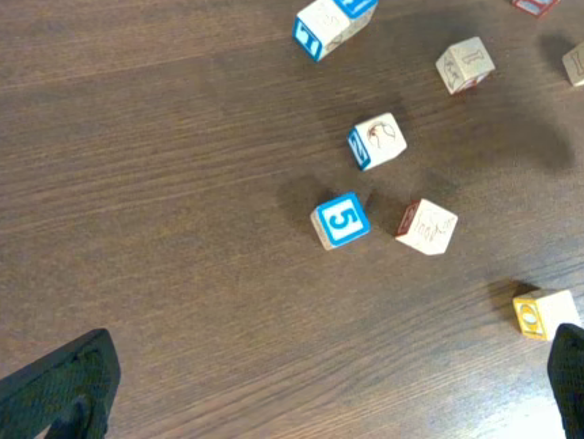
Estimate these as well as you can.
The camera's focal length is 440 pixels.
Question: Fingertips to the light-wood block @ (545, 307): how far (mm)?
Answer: The straight-line distance between the gripper tips and the light-wood block @ (545, 307) is 279 mm.

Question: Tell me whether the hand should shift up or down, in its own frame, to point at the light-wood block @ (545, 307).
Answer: To aim directly at the light-wood block @ (545, 307), the end effector must shift, in its own frame, down.

